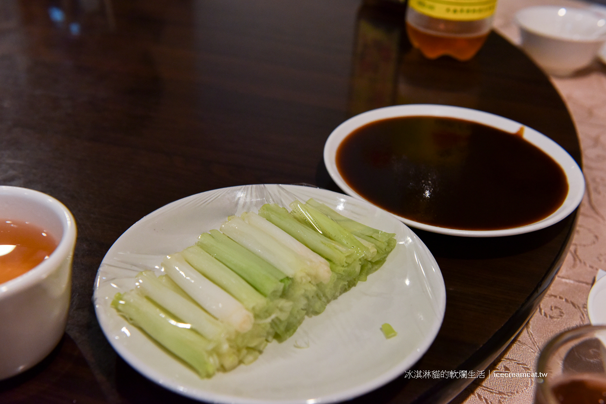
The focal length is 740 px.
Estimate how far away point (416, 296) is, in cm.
33.2
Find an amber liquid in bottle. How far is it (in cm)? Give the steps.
Pixel: (446, 36)
Opposite edges: (406, 31), (485, 40)
Size in pixels = sqrt((485 - 406)**2 + (40 - 31)**2) = 80 px
True size ~ 6.1 cm
Distance = focal length * true size / size in pixels = 740 * 6.1 / 80 = 56.4 cm
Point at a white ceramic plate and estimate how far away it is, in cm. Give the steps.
Pixel: (473, 117)
Opposite edges: (333, 131), (583, 186)
Size in pixels = sqrt((583 - 333)**2 + (186 - 131)**2) = 256 px
True size ~ 15.3 cm
Distance = focal length * true size / size in pixels = 740 * 15.3 / 256 = 44.2 cm
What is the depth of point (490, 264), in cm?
37.0
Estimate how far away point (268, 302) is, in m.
0.314
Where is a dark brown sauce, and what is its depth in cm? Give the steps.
Pixel: (450, 173)
Opposite edges: (336, 155), (567, 191)
Size in pixels = sqrt((567 - 336)**2 + (191 - 155)**2) = 234 px
True size ~ 13.2 cm
Distance = focal length * true size / size in pixels = 740 * 13.2 / 234 = 41.7 cm
